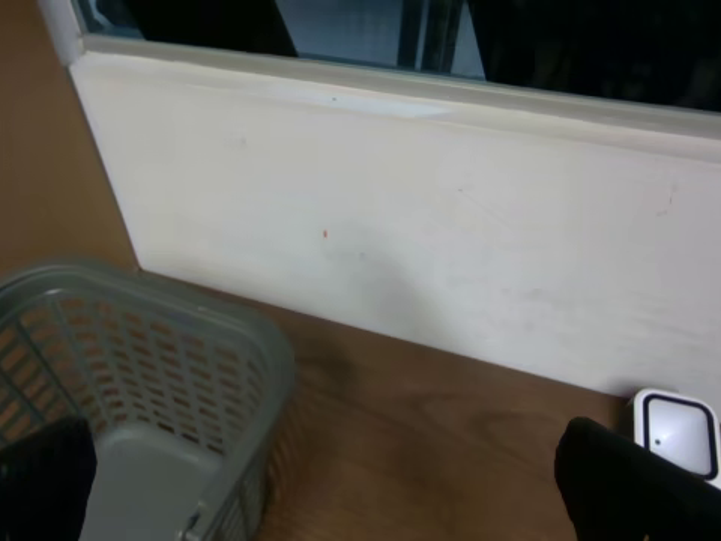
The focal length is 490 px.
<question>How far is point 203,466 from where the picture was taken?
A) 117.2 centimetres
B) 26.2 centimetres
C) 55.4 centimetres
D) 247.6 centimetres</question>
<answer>C</answer>
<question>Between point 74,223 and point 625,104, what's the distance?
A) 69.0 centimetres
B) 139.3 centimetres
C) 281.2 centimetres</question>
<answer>A</answer>
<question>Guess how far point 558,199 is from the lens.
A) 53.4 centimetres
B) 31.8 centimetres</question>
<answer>A</answer>
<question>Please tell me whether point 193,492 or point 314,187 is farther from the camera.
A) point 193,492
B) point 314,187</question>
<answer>B</answer>
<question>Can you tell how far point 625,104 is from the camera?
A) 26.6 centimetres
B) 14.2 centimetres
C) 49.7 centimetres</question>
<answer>C</answer>
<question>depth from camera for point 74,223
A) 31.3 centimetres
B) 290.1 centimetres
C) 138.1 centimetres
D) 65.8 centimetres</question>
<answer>D</answer>
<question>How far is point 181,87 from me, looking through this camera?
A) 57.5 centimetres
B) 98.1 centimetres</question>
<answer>A</answer>
